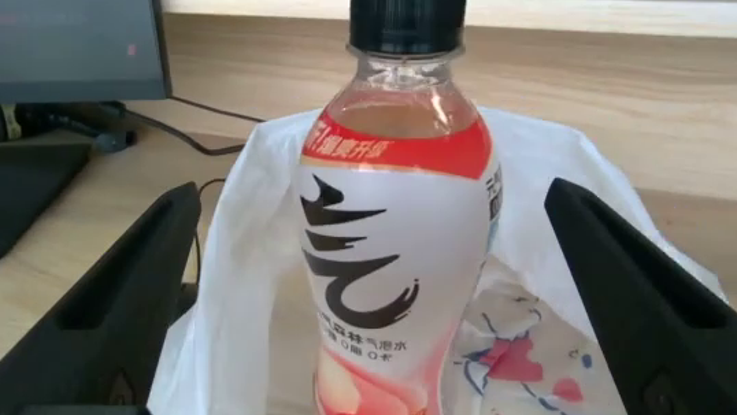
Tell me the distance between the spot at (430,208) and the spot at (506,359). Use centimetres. It comes to 19.0 cm.
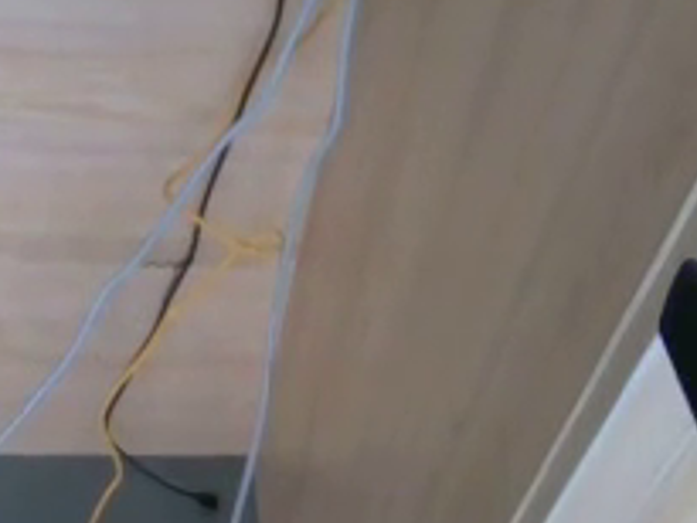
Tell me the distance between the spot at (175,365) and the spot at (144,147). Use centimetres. It comes to 26.6 cm.
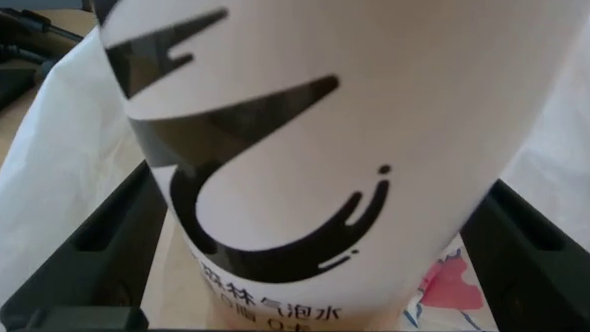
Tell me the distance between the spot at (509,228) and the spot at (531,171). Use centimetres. It comes to 12.1 cm.
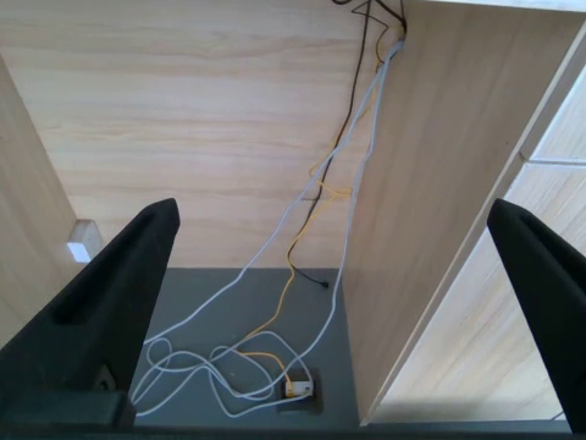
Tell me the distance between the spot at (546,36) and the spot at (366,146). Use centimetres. It comes to 59.2 cm.
